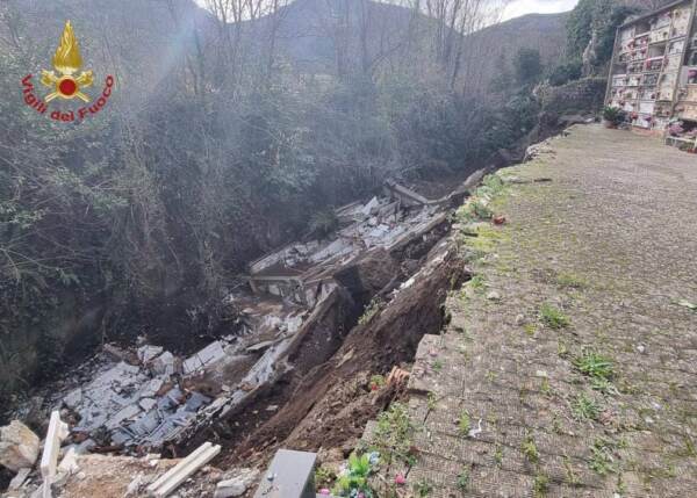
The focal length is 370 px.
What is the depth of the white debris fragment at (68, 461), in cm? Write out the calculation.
Endpoints: (73, 447), (58, 473)
True span ≈ 21.2 cm
Apparent span = sqrt((73 - 58)^2 + (473 - 447)^2) = 30 px
Distance from the camera = focal length * true span / apparent span = 370 * 21.2 / 30 = 261.5 cm
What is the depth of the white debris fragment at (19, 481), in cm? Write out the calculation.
Endpoints: (29, 468), (9, 491)
True span ≈ 25.1 cm
Apparent span = sqrt((29 - 9)^2 + (491 - 468)^2) = 30 px
Distance from the camera = focal length * true span / apparent span = 370 * 25.1 / 30 = 309.6 cm
